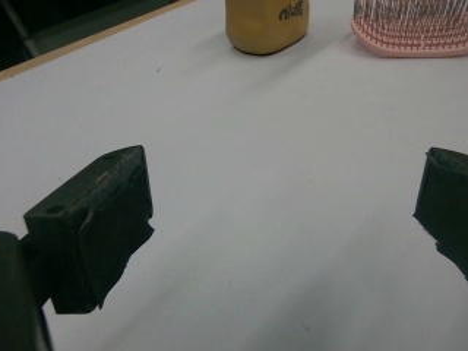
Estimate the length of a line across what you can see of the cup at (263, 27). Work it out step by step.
Real size ≈ 8.0 cm
Endpoints: (225, 27), (307, 27)
Size in pixels = 307 - 225 = 82 px
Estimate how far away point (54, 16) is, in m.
1.413
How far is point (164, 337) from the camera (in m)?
0.128
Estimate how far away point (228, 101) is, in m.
0.252
